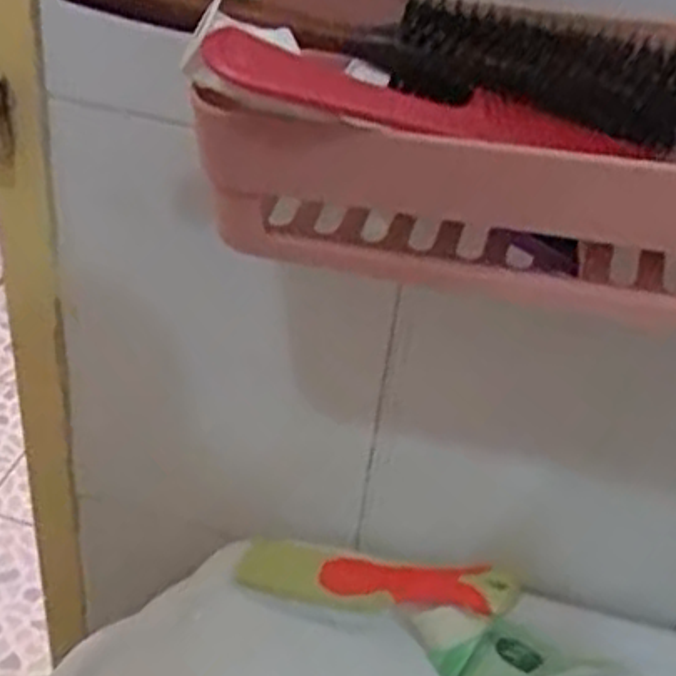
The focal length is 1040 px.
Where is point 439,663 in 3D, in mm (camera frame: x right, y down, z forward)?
(56, 179, 573)

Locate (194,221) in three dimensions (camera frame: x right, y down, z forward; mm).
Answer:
(-78, -64, 566)

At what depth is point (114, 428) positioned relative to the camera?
2.209 feet

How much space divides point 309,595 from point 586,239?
28.6 cm

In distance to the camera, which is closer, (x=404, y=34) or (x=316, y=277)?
(x=404, y=34)

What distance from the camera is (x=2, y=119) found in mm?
564

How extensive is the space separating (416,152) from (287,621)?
0.315 meters

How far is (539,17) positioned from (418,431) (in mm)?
260

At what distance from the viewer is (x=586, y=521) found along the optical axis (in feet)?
2.176

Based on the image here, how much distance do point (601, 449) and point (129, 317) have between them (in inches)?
10.96

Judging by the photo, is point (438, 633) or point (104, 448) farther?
point (104, 448)

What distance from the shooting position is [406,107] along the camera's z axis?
0.373 meters

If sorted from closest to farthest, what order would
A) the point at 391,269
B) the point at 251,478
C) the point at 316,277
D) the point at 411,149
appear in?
the point at 411,149, the point at 391,269, the point at 316,277, the point at 251,478

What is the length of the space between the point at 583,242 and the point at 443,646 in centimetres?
27.3

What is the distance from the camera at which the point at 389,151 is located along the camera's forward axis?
37.9 cm

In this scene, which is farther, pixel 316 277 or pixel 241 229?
pixel 316 277

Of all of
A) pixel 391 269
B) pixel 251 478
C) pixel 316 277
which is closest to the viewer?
pixel 391 269

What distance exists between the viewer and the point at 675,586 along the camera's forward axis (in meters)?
0.631

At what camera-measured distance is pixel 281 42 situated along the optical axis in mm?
381

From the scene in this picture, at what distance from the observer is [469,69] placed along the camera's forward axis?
0.398 metres

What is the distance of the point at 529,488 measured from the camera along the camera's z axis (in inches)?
26.68

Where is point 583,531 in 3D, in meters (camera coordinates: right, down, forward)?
(0.154, 0.122, 0.665)

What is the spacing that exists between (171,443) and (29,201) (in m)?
0.179
